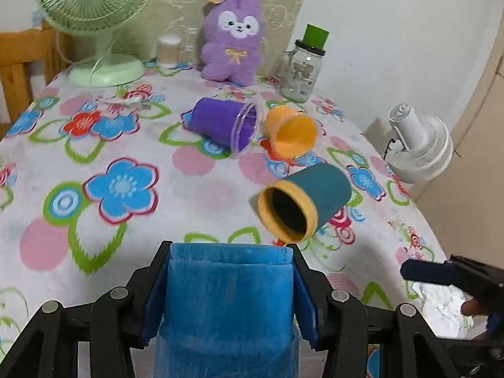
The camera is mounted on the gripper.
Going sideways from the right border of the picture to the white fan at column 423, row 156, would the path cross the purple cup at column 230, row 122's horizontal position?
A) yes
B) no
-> B
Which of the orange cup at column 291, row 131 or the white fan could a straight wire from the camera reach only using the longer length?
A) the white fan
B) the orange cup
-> A
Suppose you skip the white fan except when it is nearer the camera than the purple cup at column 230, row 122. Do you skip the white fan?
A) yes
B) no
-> A
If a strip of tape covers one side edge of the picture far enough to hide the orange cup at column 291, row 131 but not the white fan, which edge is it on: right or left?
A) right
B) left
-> B
